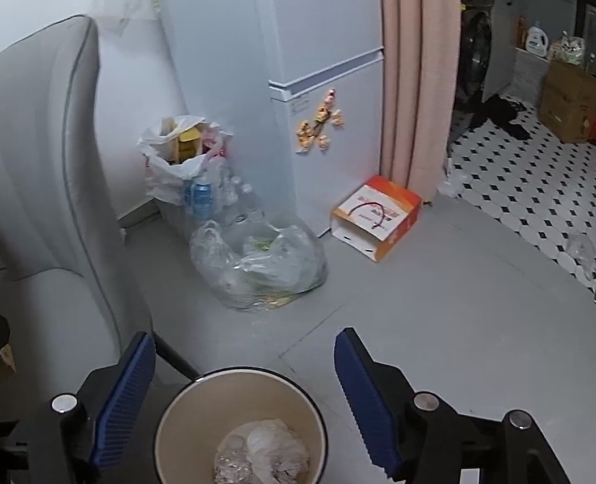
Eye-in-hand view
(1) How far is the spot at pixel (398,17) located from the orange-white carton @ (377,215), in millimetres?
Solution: around 641 mm
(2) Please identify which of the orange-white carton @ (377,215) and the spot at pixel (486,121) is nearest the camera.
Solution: the orange-white carton @ (377,215)
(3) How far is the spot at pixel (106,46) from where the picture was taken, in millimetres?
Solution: around 853 mm
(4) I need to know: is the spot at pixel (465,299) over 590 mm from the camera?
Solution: yes
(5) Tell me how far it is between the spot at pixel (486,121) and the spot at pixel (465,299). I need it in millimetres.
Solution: around 1324 mm
